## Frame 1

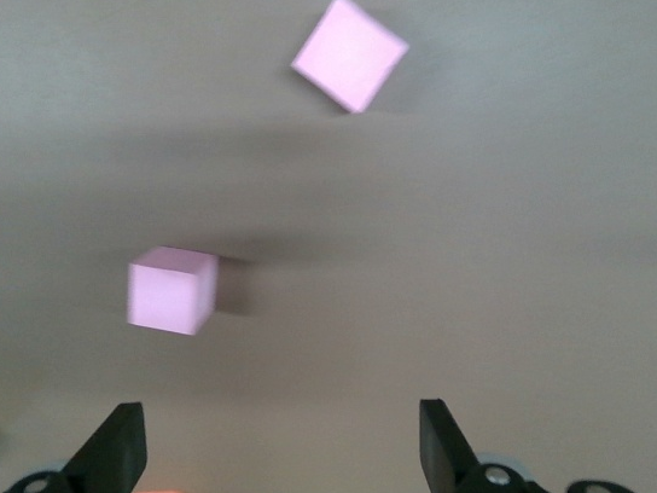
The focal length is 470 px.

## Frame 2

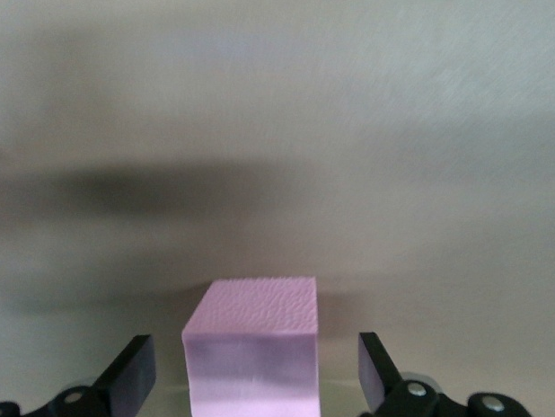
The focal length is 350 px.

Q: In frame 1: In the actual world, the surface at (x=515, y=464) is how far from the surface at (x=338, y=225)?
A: roughly 32.5 cm
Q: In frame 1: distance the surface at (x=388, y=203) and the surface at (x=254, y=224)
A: 13.1 cm or so.
